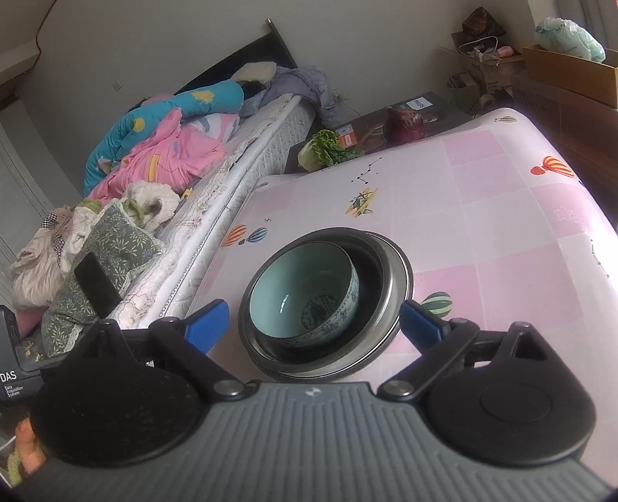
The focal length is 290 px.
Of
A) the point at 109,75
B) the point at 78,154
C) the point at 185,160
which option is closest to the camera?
the point at 185,160

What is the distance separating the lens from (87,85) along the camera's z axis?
187.7 centimetres

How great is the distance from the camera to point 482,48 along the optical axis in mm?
1145

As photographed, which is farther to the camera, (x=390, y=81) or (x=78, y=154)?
(x=78, y=154)

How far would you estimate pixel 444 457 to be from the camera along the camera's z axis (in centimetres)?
3.4

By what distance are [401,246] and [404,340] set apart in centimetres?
13.4

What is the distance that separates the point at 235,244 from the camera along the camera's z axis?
563mm

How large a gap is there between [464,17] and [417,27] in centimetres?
34.1

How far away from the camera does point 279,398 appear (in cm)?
5.3

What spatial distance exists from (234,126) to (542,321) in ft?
4.449

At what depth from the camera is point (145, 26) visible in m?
1.535

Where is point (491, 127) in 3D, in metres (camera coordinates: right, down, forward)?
(0.347, -0.211, 0.452)

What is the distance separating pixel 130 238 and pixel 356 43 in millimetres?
1724

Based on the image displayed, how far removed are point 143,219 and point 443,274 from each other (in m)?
0.764

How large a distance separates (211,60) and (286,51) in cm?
57.7

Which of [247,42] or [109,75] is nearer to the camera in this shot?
[247,42]

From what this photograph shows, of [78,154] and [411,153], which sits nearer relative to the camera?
[411,153]

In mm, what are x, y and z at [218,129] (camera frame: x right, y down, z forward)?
(-407, -461, 1137)

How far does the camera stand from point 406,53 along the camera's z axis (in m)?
1.516

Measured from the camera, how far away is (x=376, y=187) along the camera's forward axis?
48.1 cm

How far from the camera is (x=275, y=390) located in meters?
0.056

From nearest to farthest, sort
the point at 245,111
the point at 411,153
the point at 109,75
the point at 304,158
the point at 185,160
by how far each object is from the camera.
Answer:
1. the point at 411,153
2. the point at 304,158
3. the point at 185,160
4. the point at 245,111
5. the point at 109,75

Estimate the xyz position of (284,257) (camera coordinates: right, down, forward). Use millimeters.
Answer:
(-33, 24, 330)
